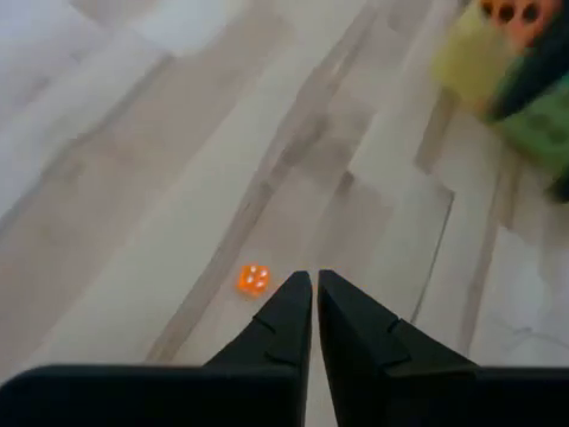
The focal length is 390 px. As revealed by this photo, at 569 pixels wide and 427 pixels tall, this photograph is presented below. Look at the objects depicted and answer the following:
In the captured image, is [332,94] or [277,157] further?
[332,94]

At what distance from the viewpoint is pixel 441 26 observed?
0.388m

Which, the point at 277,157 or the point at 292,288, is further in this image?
the point at 277,157

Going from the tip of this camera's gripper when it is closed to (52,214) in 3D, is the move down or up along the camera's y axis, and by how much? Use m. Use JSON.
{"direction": "up", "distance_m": 0.020}

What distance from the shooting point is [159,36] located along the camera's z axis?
0.871 ft

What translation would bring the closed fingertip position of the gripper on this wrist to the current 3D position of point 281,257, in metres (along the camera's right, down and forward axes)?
(-0.011, 0.007, 0.125)

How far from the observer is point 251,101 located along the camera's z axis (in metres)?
0.272

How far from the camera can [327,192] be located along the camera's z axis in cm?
26.4

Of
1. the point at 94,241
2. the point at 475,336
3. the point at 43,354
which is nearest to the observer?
the point at 43,354

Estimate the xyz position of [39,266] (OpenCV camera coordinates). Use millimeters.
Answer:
(-122, 26, 188)

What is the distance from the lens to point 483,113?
0.347 m

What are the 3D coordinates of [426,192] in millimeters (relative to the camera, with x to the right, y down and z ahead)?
(108, -16, 295)

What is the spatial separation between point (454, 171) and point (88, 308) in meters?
0.281

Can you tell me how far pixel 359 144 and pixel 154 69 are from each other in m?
0.154

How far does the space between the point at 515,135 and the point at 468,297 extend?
0.167m

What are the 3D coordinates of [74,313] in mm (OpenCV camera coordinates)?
(-103, 49, 185)

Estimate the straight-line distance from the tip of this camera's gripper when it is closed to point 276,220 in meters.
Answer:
0.135

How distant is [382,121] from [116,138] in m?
0.198

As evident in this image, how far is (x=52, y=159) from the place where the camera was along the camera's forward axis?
21.0cm

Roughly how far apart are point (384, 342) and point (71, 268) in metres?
0.178

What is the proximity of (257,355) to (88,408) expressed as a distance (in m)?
0.029

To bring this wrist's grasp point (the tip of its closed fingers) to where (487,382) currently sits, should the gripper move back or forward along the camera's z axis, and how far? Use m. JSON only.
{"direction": "back", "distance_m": 0.074}

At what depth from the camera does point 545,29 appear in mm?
153

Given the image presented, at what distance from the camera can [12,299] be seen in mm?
179

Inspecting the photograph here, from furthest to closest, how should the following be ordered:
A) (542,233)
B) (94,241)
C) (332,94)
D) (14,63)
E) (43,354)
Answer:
(542,233) → (332,94) → (14,63) → (94,241) → (43,354)

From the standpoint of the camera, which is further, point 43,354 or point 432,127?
point 432,127

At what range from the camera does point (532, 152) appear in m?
0.346
